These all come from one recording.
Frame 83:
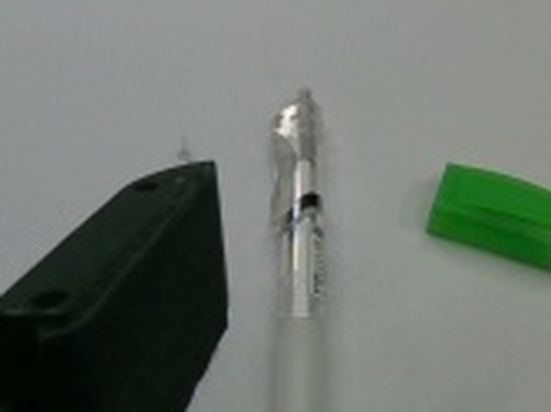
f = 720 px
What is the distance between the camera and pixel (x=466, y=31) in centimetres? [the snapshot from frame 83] Looks like 29.3 cm.
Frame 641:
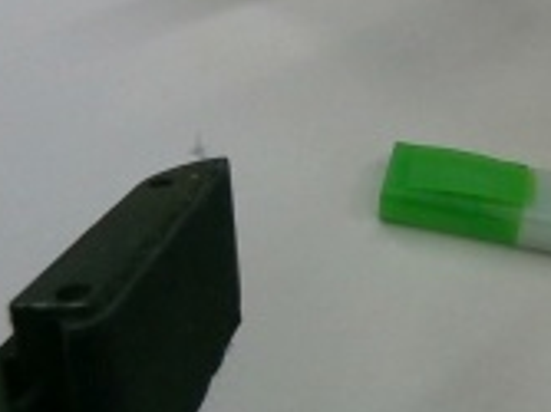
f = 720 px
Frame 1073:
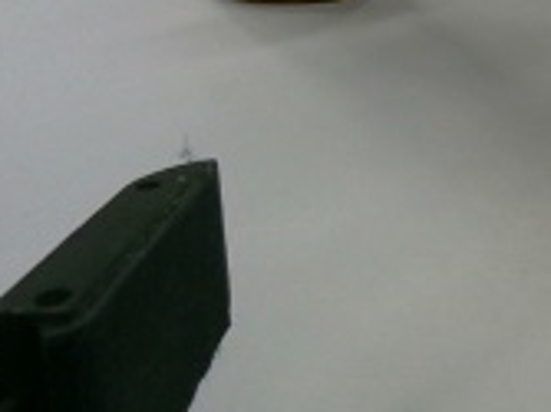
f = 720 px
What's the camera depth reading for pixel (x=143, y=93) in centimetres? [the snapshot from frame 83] It's 24.9 cm away.
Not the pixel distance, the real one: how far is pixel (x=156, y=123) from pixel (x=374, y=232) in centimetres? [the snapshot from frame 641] The distance is about 7.8 cm.
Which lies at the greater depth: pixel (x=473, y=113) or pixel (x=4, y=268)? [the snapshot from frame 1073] Pixel (x=473, y=113), by depth.
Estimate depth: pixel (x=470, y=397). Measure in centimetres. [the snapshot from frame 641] About 16.7 cm.
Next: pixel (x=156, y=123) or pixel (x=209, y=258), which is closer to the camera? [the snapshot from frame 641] It's pixel (x=209, y=258).
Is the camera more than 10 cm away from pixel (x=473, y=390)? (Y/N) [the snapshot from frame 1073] Y.
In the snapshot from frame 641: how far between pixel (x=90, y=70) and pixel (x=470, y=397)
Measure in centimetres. Straight line: 16.0 cm.
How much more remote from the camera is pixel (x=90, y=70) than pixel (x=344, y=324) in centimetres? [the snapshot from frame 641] By about 6.7 cm.
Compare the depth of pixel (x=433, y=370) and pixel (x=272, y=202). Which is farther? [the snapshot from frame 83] Pixel (x=272, y=202), I'd say.
